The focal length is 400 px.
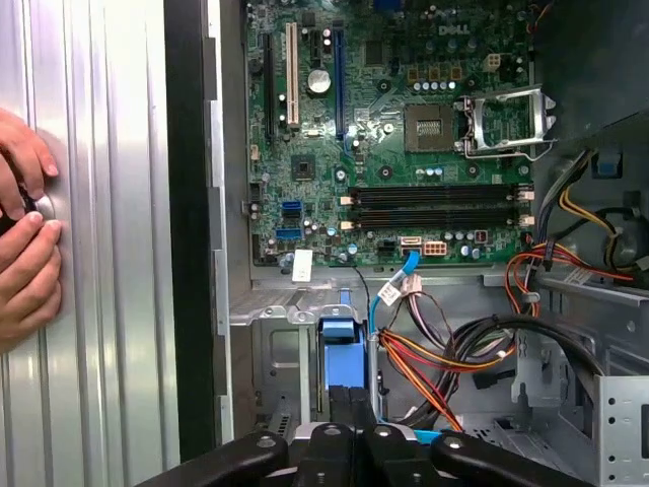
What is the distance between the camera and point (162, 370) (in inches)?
15.10

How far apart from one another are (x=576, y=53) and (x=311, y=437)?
318 mm

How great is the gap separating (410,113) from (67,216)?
0.33 m

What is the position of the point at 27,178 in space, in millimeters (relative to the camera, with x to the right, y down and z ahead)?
(-268, -64, 358)

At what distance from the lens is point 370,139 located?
0.35m

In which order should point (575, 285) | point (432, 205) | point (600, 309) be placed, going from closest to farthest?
point (600, 309)
point (575, 285)
point (432, 205)

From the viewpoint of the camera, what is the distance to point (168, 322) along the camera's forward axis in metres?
0.38

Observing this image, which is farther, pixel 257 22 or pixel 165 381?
pixel 165 381

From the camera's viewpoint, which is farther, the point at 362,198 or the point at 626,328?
the point at 362,198

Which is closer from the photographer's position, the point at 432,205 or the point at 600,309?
the point at 600,309

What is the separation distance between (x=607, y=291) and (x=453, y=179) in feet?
0.49

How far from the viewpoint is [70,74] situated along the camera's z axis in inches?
14.84

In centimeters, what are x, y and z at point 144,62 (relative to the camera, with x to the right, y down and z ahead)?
(-17.0, -17.6, 37.4)

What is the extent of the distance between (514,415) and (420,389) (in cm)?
13.4

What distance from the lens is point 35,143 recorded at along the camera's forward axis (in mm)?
366

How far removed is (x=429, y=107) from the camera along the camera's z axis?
34.2cm

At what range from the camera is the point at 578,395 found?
28.7 centimetres

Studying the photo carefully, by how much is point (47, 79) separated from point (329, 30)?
0.893 ft

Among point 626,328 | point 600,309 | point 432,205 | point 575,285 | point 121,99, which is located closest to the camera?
point 626,328

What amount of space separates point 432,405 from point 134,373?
278mm

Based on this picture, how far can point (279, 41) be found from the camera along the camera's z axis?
346mm

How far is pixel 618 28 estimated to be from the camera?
0.24 m

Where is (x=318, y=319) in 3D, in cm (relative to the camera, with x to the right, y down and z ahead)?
(-0.3, 3.8, 21.5)
